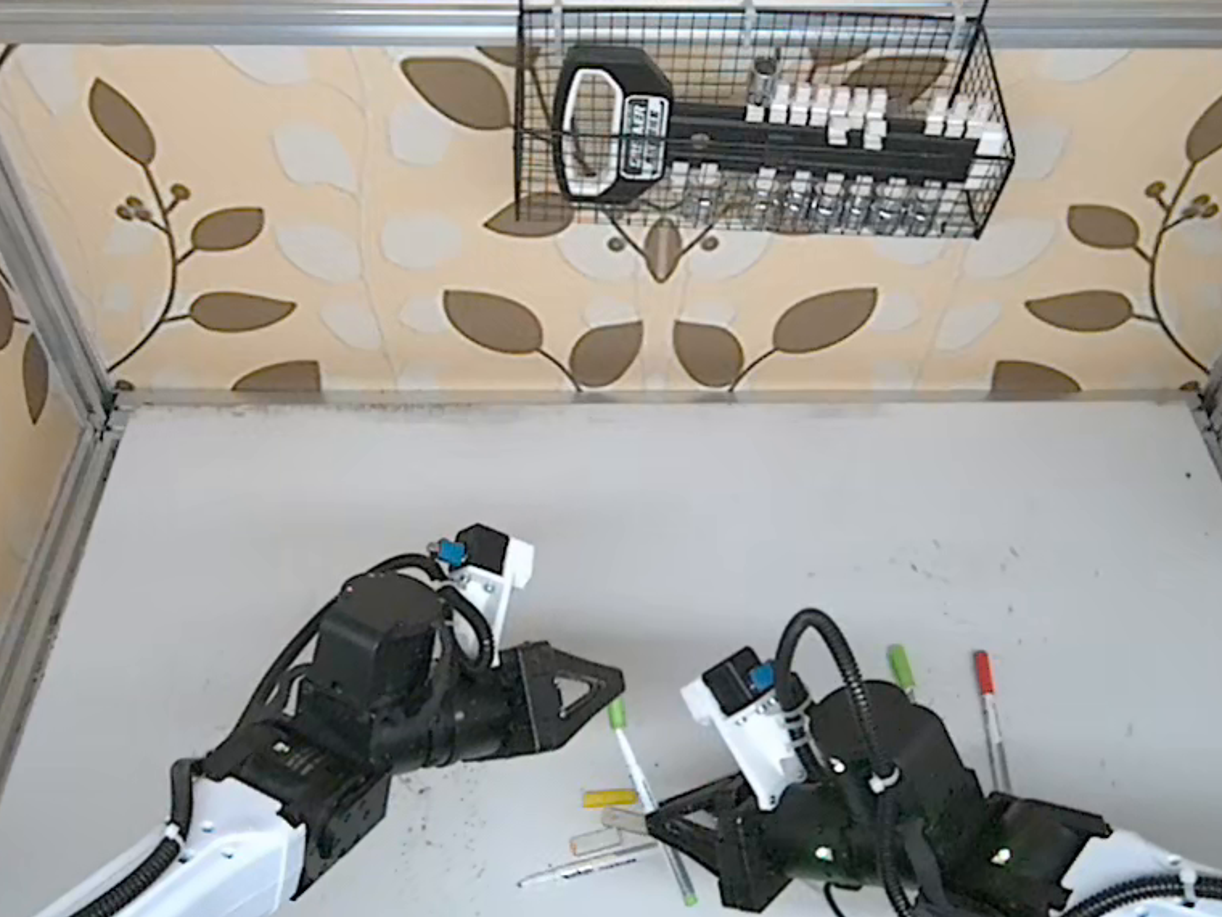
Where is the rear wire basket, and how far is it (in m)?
(660, 92), 0.838 m
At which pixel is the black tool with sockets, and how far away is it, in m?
(623, 126), 0.856 m
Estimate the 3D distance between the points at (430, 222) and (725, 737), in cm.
61.8
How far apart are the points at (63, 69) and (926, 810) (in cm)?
90.9
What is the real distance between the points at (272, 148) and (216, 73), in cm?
7.9
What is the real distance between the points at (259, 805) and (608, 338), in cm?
73.5
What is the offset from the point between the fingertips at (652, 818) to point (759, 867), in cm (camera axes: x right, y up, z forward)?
6.0, -0.8, -8.5
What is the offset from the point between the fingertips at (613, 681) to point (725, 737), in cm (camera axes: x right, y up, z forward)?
6.7, -2.4, -7.9
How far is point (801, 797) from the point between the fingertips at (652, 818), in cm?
12.4
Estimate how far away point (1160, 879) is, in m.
0.557
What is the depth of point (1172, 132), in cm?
103.3
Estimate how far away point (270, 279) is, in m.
1.173
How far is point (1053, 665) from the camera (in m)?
1.028
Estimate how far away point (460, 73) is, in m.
0.997
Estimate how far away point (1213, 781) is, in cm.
94.8
